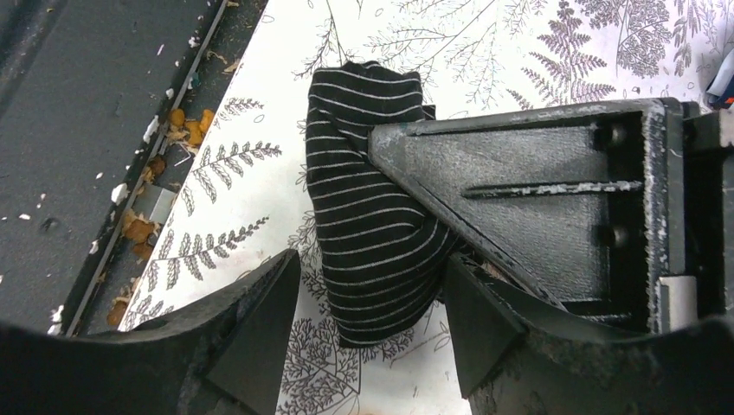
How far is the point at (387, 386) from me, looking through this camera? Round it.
The depth is 17 cm.
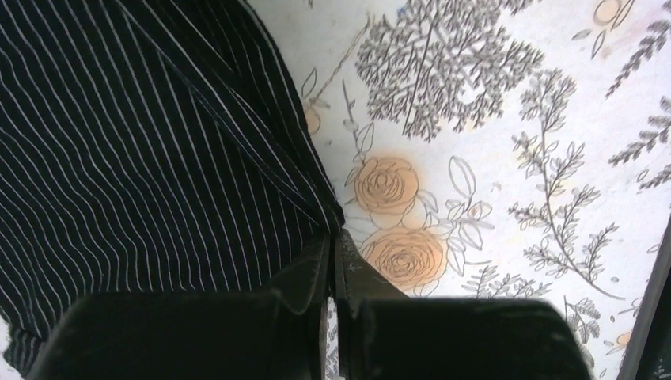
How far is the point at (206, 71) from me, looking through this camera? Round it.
The depth is 11 cm.
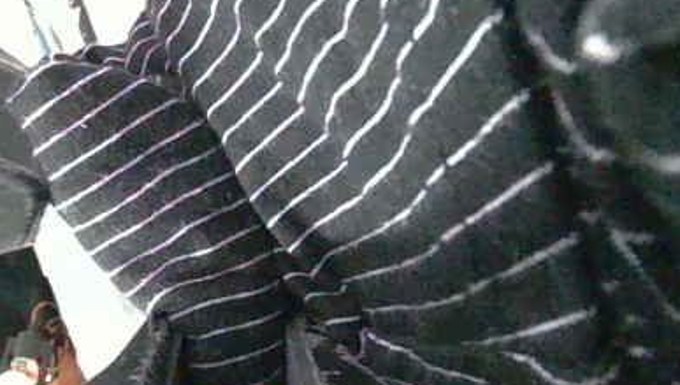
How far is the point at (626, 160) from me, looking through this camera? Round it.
The depth is 7 cm.
